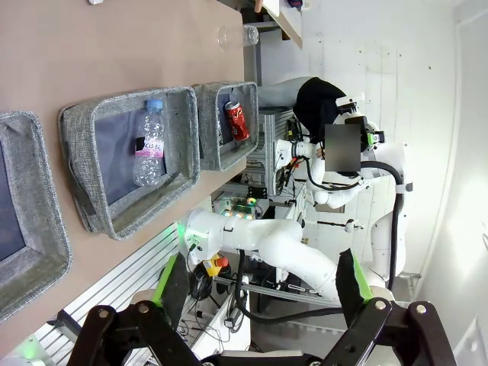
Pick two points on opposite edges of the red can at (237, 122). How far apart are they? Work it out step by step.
Physical size ≈ 13.2 cm
Opposite edges: (231, 102), (243, 140)
Size in pixels = √((243 - 231)² + (140 - 102)²) = 40 px
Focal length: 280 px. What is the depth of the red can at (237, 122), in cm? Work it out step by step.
Distance from the camera = focal length · physical size / size in pixels = 280 · 13.2 / 40 = 92.4 cm
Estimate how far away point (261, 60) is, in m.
3.466
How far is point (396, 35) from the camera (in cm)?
261.0
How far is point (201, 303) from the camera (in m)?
1.151
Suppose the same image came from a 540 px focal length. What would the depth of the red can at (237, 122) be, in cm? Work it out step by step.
Distance from the camera = focal length · physical size / size in pixels = 540 · 13.2 / 40 = 178.2 cm
